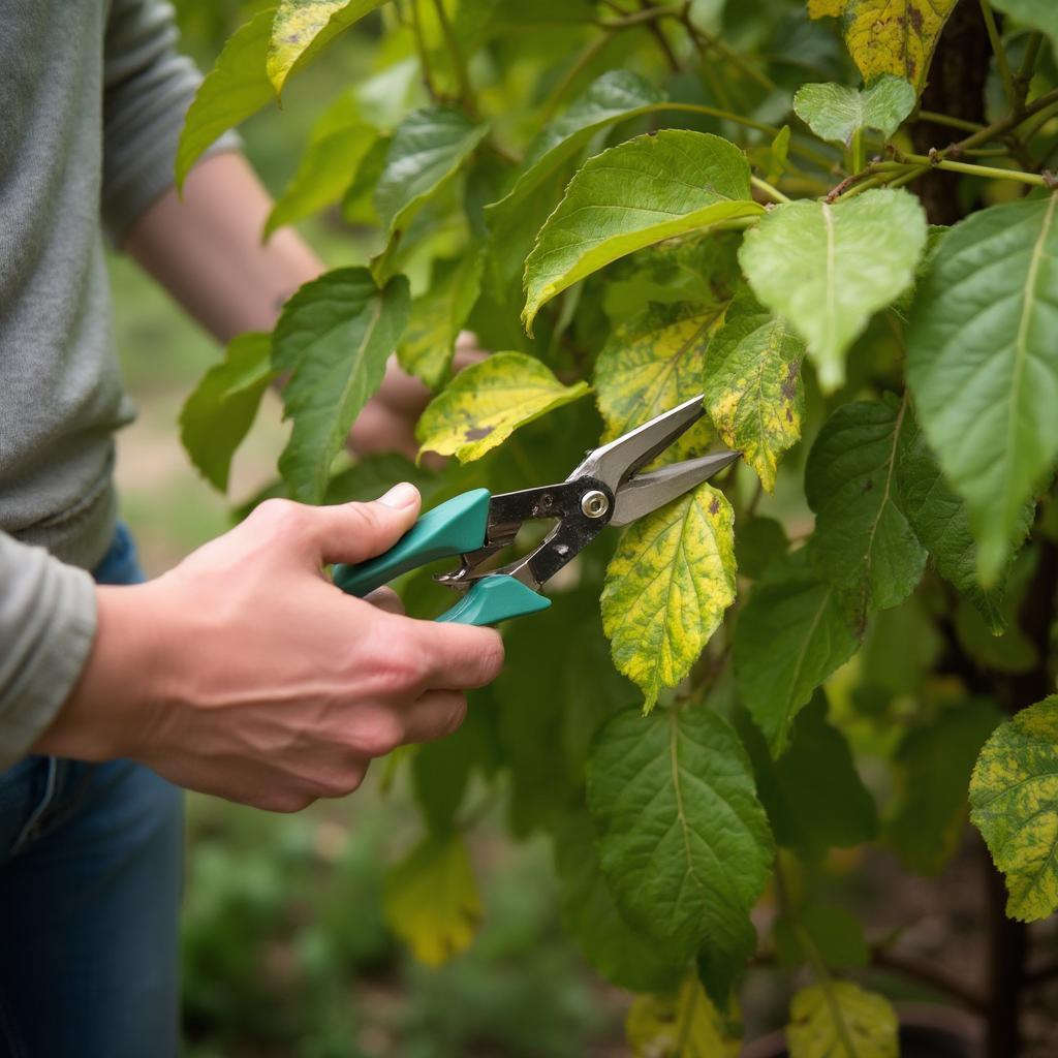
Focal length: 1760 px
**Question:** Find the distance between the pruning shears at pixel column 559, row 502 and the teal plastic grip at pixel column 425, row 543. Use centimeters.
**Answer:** 5.6 centimeters

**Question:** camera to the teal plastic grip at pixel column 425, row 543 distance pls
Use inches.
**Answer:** 24.3 inches

